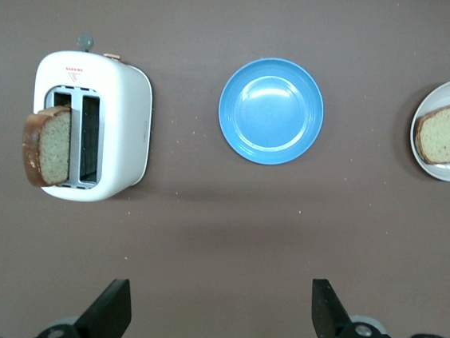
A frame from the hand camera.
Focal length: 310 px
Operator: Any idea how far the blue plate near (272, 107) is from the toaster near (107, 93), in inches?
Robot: 11.7in
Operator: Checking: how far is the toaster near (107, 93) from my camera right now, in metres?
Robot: 0.443m
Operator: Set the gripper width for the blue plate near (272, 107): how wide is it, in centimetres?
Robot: 19.8cm
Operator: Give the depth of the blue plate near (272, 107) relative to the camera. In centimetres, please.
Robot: 59.9cm
